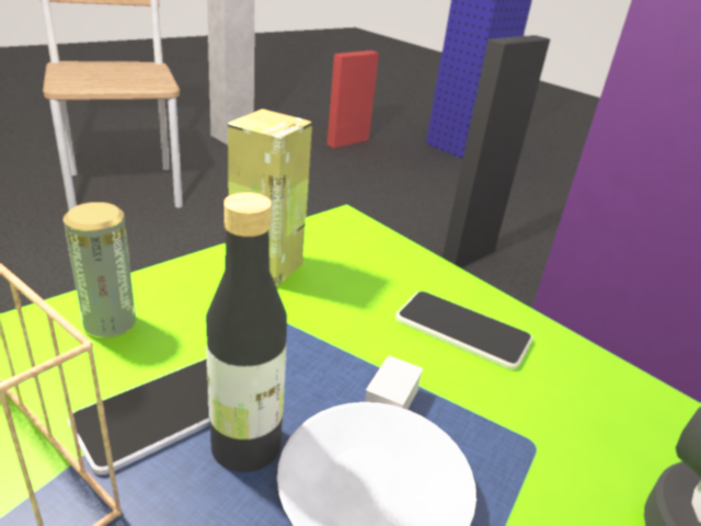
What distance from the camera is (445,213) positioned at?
247.3 centimetres

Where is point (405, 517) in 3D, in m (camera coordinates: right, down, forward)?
(0.043, 0.198, 0.448)

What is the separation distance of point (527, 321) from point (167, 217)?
1775 mm

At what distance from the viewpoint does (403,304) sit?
2.308 feet

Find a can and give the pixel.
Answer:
(101,269)

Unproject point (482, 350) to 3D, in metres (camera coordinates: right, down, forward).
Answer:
(0.144, 0.095, 0.629)

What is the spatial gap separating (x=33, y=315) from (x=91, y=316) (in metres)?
0.089

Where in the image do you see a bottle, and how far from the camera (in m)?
(246, 343), 0.403 m

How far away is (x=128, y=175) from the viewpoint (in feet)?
8.140

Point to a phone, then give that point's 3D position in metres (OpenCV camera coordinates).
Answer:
(145, 418), at (-0.179, 0.135, 0.502)

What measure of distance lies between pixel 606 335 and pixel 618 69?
0.726 m

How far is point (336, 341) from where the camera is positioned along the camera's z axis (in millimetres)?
630

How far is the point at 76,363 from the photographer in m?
0.563

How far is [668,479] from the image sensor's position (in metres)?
0.467

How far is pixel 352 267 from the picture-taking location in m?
0.763

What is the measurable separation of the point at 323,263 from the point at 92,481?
397 mm

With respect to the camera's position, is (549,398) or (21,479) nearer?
(21,479)

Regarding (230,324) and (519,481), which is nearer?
(230,324)

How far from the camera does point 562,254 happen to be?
65.89 inches

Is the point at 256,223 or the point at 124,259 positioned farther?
the point at 124,259

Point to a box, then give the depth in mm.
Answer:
(276, 175), 630 mm
